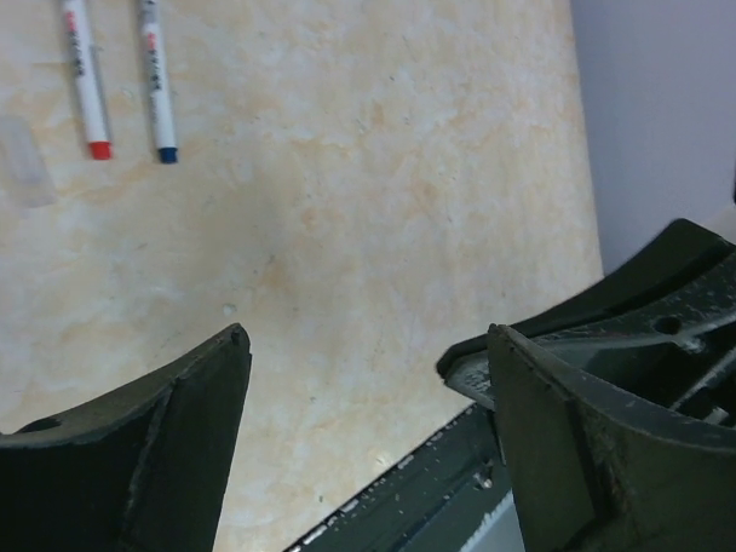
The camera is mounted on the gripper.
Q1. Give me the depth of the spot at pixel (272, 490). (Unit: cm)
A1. 30.3 cm

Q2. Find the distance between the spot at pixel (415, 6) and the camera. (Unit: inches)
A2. 16.2 in

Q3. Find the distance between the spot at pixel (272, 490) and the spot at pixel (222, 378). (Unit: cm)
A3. 21.6 cm

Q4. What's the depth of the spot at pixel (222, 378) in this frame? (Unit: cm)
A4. 11.9 cm

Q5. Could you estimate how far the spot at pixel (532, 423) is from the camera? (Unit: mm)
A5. 107 mm

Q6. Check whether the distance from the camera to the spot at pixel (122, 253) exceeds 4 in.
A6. Yes

